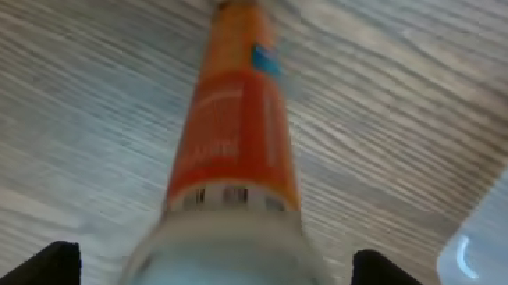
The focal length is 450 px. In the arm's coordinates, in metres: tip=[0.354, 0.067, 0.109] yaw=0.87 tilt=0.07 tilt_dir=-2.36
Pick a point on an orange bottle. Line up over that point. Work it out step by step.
Orange bottle: at (233, 134)
Going straight down, the gripper lands at: (231, 69)
Gap right in the picture ≈ 0.003 m
Gap up in the picture ≈ 0.026 m, after correcting for the viewing angle (in raw pixels, the point is below the landing spot)
Picture right, in the arm's axes = (cos(yaw), sin(yaw)) = (cos(0.87), sin(0.87)) = (0.645, 0.764)
Picture up, in the arm's axes = (-sin(yaw), cos(yaw)) = (-0.764, 0.645)
Move = gap right · picture right + gap up · picture up = 0.003 · (0.645, 0.764) + 0.026 · (-0.764, 0.645) = (-0.018, 0.019) m
Goal = tip + move = (0.354, 0.067) + (-0.018, 0.019) = (0.336, 0.086) m
Length of the move = √((-0.018)² + 0.019²) = 0.026 m
Lined up already (within 0.02 m)? 0.026 ≥ 0.02, so no
